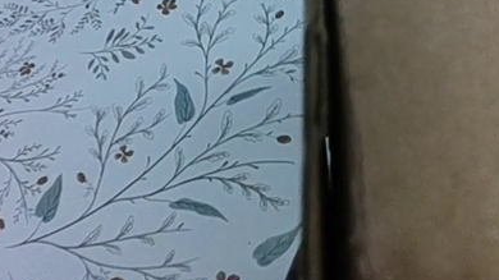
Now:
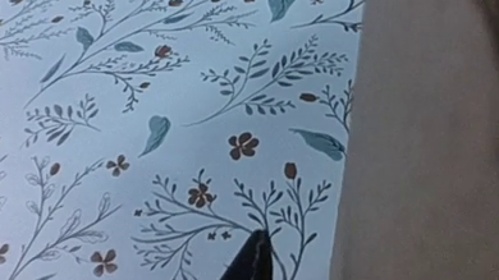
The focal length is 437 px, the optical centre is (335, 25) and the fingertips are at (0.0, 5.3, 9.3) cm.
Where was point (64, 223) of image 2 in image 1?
[284, 52]
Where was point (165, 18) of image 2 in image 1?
out of view
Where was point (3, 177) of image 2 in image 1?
[232, 14]
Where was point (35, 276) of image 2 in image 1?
[253, 86]
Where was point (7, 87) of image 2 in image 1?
out of view
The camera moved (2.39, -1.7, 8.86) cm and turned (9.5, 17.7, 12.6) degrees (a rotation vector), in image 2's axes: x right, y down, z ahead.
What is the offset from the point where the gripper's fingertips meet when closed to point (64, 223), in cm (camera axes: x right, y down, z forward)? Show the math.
Same point in image 1: (284, 52)
Lens distortion: too large to triangulate
Estimated depth ≈ 17.2 cm
Right of the camera ≈ -13.4 cm
Down from the camera ≈ 9.7 cm
Offset = (right, down, depth) − fingertips = (-13.4, 9.7, 17.2) − (0.0, 5.3, 9.3) = (-13.4, 4.4, 7.9) cm
Would the fingertips close on that exact spot? no
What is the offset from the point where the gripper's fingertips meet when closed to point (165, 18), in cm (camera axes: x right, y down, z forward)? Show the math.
Same point in image 1: out of view, so can't triangulate
Estimated depth ≈ 29.5 cm
Right of the camera ≈ -12.1 cm
Down from the camera ≈ -0.5 cm
Offset = (right, down, depth) − fingertips = (-12.1, -0.5, 29.5) − (0.0, 5.3, 9.3) = (-12.1, -5.8, 20.2) cm
Would the fingertips close on that exact spot? no
